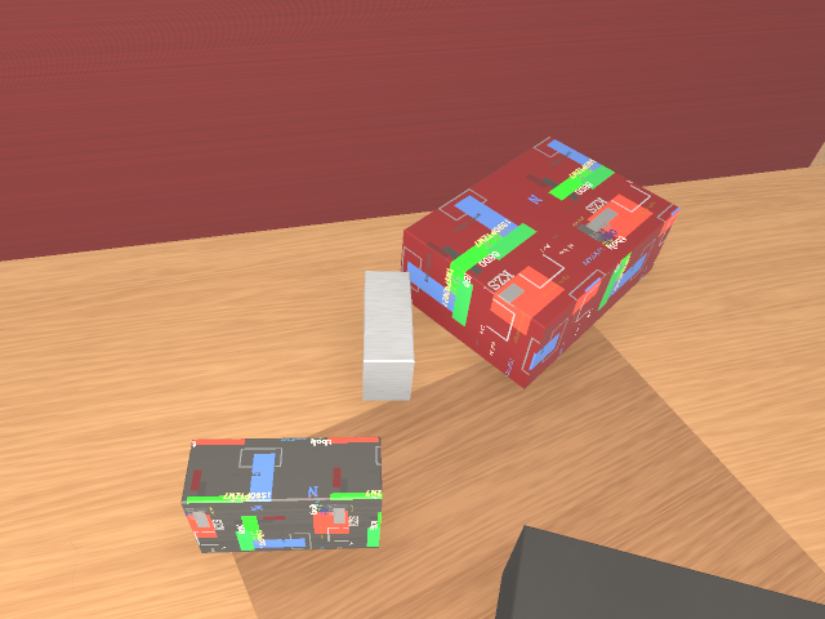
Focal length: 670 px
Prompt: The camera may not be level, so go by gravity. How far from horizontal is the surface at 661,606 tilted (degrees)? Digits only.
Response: 0

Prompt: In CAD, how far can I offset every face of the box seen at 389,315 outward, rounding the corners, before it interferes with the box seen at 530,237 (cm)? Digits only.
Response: 0.9

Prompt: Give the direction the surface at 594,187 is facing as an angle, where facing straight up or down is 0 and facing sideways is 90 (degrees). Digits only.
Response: 0

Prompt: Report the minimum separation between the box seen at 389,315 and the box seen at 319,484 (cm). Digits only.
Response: 6.6

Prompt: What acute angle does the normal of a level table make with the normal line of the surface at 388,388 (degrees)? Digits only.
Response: 90

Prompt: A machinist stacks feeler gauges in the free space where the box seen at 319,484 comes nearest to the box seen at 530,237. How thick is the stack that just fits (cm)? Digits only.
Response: 12.7

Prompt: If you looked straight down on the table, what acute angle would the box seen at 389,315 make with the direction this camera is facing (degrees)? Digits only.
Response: 7

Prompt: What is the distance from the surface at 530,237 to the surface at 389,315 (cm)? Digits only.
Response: 11.6

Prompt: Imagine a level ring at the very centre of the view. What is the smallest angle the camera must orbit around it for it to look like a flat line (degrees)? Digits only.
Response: 48

